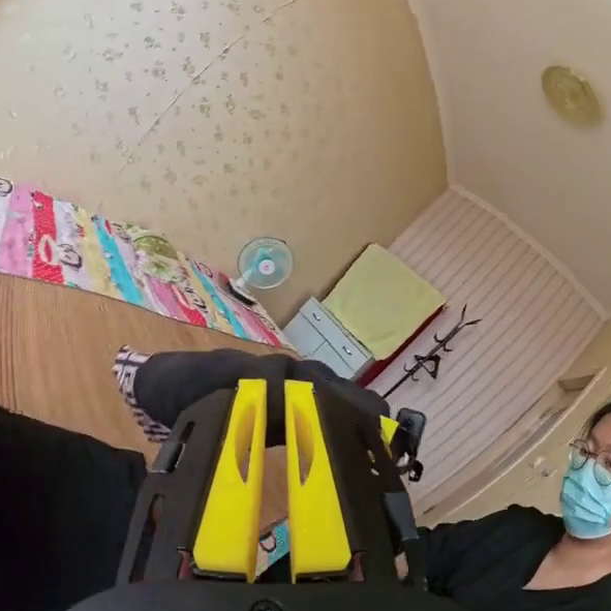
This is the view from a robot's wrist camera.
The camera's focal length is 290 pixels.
In this image, the depth of the surface at (x=223, y=142) is roughly 5.4 ft.
As far as I can tell, the surface at (x=313, y=162) is 7.1 ft from the camera.
Between the surface at (x=487, y=466) and the surface at (x=480, y=270), the lens is nearest to the surface at (x=487, y=466).
Depth comparison of the surface at (x=55, y=206) and the surface at (x=151, y=242): the farther is the surface at (x=151, y=242).
Along the camera's viewing axis, the surface at (x=429, y=178) is 10.4 ft out.
The surface at (x=429, y=178) and the surface at (x=487, y=466) are 10.4 ft apart.
